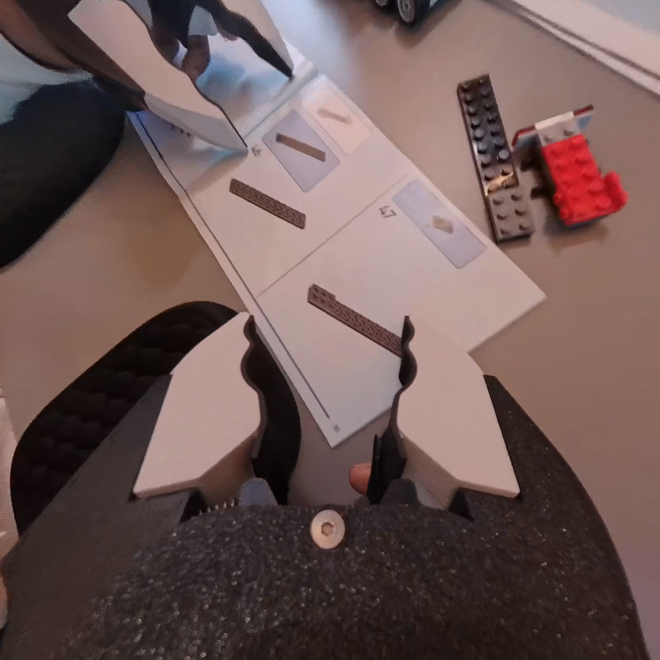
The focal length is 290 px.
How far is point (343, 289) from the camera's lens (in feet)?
0.522

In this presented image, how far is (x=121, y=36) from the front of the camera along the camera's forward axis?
0.151 metres

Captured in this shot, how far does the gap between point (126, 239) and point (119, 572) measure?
0.748 feet

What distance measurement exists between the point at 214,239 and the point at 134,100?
83 millimetres

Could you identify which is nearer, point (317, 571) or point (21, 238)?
point (317, 571)

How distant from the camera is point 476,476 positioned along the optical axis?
0.203 feet

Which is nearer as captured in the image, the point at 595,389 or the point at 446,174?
the point at 595,389

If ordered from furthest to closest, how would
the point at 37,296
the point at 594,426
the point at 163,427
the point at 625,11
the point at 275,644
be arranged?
the point at 37,296, the point at 625,11, the point at 594,426, the point at 163,427, the point at 275,644

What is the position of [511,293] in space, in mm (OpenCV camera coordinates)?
(87, -17, 135)

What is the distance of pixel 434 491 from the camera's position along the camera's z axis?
66mm

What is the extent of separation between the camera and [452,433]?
71mm

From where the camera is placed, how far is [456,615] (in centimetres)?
4.1

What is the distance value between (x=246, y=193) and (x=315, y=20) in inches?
5.22

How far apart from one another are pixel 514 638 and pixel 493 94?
0.212 meters

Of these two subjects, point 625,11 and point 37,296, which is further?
point 37,296

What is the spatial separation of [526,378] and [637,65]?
160 mm

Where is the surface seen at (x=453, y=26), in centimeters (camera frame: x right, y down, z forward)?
(7.4, -17.9, 16.8)

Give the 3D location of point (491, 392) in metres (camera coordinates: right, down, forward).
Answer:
(0.048, 0.019, 0.083)

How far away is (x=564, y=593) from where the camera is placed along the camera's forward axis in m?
0.045

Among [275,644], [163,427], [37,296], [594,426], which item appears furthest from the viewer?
[37,296]

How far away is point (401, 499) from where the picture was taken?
0.188ft

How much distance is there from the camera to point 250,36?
17.4 centimetres

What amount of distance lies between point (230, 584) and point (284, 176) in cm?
19.6
